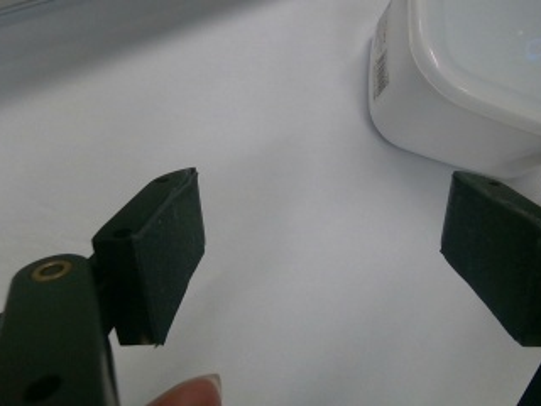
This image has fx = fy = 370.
Question: Can you see the container?
Answer: yes

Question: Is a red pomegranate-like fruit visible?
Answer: no

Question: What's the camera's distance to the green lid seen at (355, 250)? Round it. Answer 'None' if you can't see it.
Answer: None

